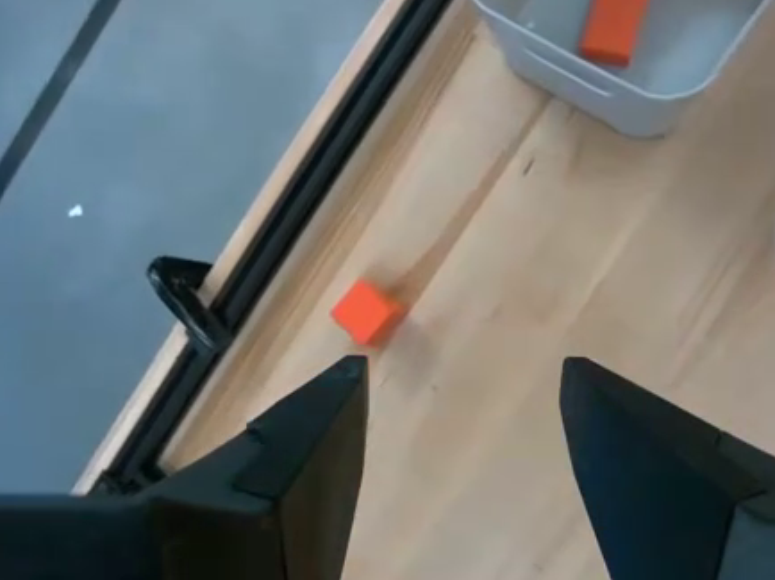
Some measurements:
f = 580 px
Prompt: how far left or right do the fingers have to go to be in line with the black frame rail
No need to be exact. Say it as you would aloud.
Response: ninety-two millimetres to the left

Prompt: Is the orange cube positioned to the left or right of the gripper in this frame?
Response: left

Prompt: From the fingertips, how far forward (along the gripper axis) is the orange cube? No need to be exact. Say it as you would aloud.
Response: two hundred thirty-two millimetres

Prompt: Teleop check — nudging the hand 700 millimetres forward, would it still be short of the black frame rail?
Response: no

